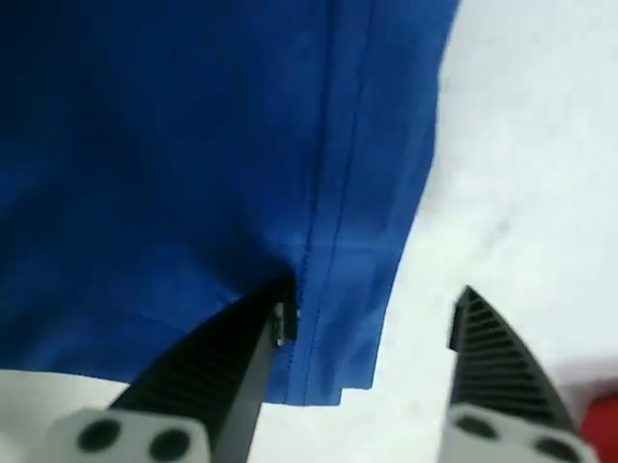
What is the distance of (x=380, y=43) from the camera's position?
107mm

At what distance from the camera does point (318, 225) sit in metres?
0.13

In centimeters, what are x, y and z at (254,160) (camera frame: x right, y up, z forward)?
(-1.8, 2.1, 12.6)

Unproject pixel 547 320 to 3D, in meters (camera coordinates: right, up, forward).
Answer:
(0.080, -0.031, 0.152)

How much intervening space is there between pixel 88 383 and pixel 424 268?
0.520 feet

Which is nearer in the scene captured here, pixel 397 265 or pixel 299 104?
pixel 299 104

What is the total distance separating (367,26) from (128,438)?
99mm

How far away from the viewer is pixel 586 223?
132mm

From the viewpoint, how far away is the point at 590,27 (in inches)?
4.19

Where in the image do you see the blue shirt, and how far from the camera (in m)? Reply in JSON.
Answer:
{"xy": [194, 145], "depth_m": 0.125}

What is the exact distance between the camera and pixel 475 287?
0.488 feet

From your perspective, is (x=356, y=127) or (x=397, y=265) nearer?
(x=356, y=127)

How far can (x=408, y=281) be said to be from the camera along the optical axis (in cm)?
15.0

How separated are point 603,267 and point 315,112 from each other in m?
0.10

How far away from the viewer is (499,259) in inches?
5.60

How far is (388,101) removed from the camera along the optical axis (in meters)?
0.12

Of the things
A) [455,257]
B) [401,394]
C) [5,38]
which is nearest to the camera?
[5,38]

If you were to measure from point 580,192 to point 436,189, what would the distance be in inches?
1.61
